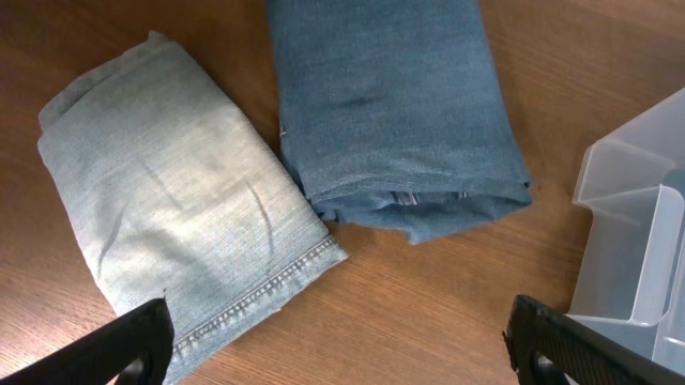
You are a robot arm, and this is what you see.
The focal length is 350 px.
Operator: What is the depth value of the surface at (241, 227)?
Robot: ~11 inches.
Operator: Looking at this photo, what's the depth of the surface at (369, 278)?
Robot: ~12 inches.
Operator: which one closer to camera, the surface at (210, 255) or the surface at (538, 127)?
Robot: The surface at (210, 255).
